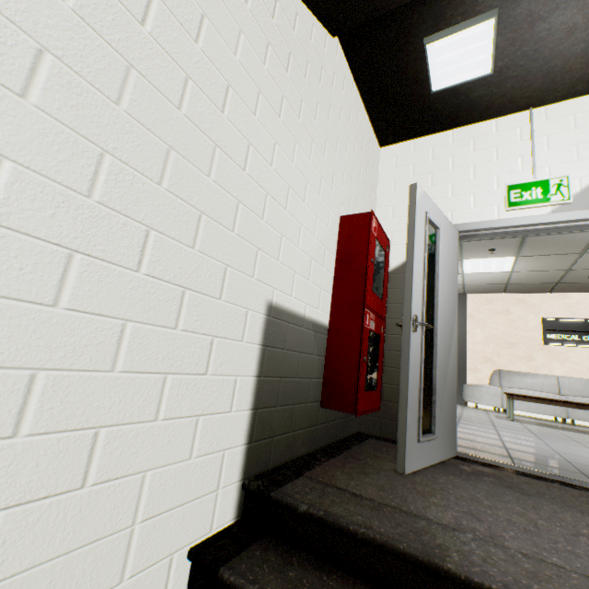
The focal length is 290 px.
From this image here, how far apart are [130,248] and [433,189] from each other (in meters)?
3.23

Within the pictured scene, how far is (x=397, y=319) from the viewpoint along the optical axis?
3.09 m

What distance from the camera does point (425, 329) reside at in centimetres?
229

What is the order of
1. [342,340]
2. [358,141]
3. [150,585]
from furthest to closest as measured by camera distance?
[358,141]
[342,340]
[150,585]

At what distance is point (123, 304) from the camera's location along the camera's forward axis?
38.2 inches

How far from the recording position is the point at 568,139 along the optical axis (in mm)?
2729

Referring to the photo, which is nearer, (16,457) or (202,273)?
(16,457)

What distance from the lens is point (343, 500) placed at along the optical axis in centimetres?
141

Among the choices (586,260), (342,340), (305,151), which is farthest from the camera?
(586,260)

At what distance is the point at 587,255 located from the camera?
5656 mm

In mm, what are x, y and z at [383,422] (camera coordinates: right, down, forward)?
(875, 1265, 2902)

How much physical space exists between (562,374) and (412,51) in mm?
8703

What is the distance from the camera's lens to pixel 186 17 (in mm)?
1187

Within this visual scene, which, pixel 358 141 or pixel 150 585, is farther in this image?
pixel 358 141

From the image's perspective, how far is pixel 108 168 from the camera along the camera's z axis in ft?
3.05

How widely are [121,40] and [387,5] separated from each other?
7.05 ft

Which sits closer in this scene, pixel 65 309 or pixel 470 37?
pixel 65 309

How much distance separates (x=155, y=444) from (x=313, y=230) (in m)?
1.61

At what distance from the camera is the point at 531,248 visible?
570 centimetres

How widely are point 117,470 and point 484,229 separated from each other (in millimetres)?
3332

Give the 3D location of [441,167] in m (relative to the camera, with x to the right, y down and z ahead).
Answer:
(1.63, -1.40, 3.26)

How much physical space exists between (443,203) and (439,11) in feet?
5.15

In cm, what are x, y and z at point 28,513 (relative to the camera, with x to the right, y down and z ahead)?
(-69, 56, 76)
